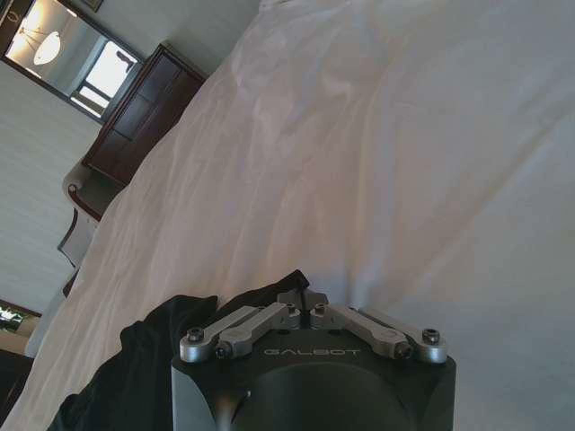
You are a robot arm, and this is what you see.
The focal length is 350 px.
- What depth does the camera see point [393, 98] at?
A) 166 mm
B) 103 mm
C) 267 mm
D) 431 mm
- C)
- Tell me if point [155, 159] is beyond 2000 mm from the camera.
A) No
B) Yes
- A)
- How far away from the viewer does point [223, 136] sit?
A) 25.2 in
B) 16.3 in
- A)
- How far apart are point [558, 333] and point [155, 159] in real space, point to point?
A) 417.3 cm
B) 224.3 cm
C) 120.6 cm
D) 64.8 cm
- C)
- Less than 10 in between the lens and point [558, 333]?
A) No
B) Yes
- B)
